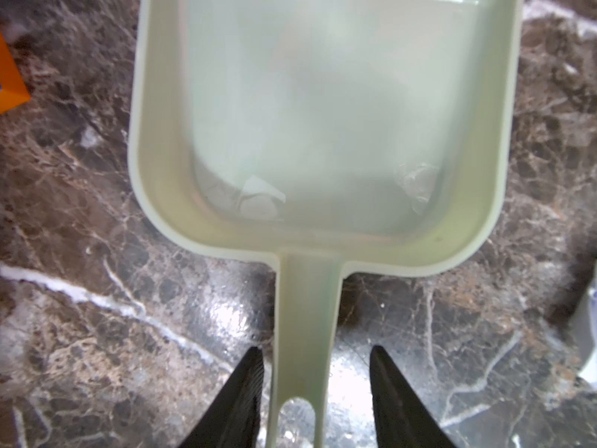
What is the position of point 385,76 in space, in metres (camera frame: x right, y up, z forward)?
(0.035, 0.055, 0.096)

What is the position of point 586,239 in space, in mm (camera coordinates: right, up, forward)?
(123, -6, 99)

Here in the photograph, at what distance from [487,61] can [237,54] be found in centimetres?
9.6

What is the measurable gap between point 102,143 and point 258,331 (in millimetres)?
96

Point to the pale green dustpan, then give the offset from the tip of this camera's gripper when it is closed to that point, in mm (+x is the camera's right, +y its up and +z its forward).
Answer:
(323, 128), offset (5, 84, 4)

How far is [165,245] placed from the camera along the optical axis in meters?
0.109

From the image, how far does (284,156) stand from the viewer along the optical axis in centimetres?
10.1

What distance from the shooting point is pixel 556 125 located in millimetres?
96

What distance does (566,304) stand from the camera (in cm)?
10.3

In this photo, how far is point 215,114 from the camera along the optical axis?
10.0 cm

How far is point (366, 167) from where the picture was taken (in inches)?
3.96

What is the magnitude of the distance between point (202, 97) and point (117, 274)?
7.7cm

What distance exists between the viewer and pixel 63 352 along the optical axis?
11.6 centimetres

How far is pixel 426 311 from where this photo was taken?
10.7 cm

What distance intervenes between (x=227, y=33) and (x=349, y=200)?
0.251 feet
